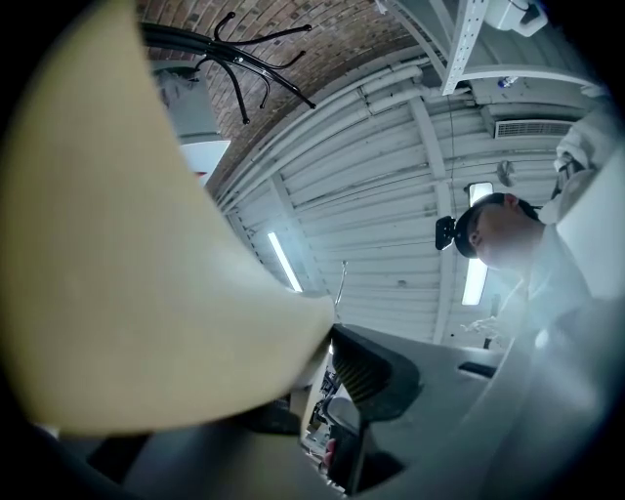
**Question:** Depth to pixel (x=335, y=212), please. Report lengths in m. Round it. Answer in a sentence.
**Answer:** From the viewpoint of this photo, pixel (x=335, y=212) is 1.95 meters away.

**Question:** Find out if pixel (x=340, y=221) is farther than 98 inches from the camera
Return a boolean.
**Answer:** false

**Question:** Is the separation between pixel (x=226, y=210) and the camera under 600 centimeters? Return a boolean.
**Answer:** true

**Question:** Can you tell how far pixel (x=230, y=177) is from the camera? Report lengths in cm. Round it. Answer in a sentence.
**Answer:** In camera coordinates, pixel (x=230, y=177) has a depth of 221 centimeters.

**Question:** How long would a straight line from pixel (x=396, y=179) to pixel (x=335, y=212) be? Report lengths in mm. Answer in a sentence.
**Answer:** The distance of pixel (x=396, y=179) from pixel (x=335, y=212) is about 869 millimeters.

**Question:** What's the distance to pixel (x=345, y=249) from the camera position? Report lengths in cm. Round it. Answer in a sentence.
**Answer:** Pixel (x=345, y=249) lies at roughly 215 centimeters from the camera.

